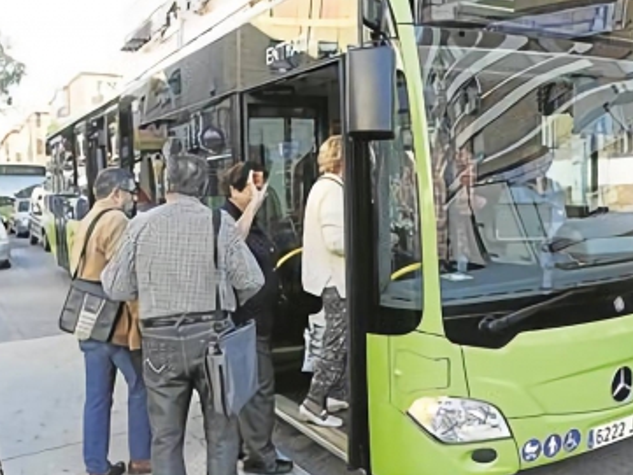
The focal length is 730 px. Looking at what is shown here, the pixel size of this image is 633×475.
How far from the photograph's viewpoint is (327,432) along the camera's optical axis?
4.13 m

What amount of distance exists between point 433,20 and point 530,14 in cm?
56

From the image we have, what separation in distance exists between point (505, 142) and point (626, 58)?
88 centimetres

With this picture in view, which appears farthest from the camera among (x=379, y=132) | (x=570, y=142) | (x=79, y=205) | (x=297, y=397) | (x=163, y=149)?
(x=79, y=205)

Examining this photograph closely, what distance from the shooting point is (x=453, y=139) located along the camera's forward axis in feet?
11.3

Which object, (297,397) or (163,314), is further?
(297,397)

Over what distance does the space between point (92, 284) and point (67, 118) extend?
399 inches

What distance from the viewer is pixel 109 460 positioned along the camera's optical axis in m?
4.40

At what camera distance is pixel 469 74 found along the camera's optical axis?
345cm

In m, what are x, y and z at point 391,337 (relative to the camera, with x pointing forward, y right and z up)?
(3.43, 0.35, -0.47)

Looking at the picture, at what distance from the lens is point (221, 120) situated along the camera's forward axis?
17.2 ft

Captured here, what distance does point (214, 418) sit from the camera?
3411mm

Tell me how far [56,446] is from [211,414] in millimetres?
1870

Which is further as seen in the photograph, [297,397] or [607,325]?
[297,397]

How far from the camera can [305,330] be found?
4.77 meters

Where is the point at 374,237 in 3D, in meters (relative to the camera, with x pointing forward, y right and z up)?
(3.51, 0.27, 0.00)

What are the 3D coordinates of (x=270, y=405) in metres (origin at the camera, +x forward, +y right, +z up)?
(4.16, -0.26, -0.96)

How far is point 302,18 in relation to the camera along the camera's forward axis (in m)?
4.11

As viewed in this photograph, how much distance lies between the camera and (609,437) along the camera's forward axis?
370cm

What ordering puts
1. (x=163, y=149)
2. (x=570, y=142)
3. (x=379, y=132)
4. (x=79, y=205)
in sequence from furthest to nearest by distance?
(x=79, y=205)
(x=163, y=149)
(x=570, y=142)
(x=379, y=132)

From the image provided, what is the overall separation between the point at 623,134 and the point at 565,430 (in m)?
1.66

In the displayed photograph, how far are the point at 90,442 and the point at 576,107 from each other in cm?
316

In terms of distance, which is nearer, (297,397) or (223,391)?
(223,391)
